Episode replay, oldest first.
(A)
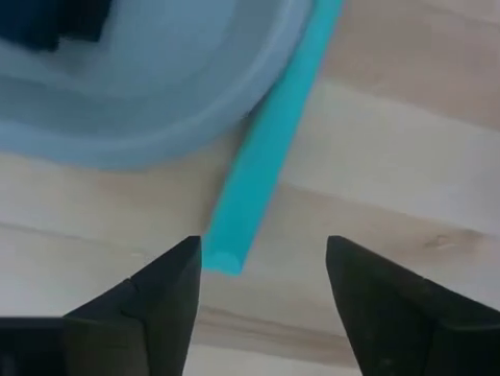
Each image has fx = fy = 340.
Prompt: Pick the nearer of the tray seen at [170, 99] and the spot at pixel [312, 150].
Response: tray seen at [170, 99]

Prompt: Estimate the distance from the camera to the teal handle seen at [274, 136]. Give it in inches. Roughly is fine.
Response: 5

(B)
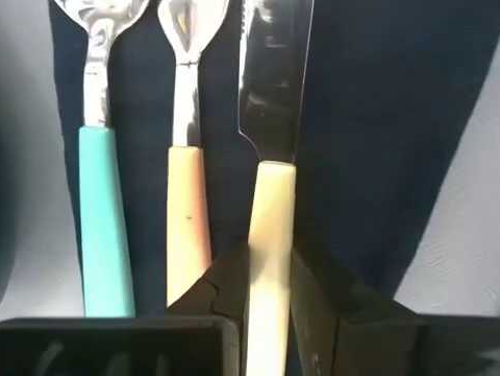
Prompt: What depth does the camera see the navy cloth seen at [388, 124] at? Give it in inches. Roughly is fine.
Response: 4

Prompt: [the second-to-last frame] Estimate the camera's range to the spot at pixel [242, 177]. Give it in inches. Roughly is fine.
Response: 5

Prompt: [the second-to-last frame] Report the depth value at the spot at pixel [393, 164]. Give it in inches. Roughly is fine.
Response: 6

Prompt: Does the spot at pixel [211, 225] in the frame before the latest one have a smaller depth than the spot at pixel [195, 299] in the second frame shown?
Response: No

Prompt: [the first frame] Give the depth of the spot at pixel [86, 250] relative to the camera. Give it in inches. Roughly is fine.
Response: 6

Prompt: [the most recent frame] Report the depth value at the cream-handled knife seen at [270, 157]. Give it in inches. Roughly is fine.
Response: 4

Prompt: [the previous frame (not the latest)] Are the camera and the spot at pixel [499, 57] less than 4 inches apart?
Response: No

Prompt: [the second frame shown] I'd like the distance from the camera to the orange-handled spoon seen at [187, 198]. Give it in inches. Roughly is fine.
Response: 4

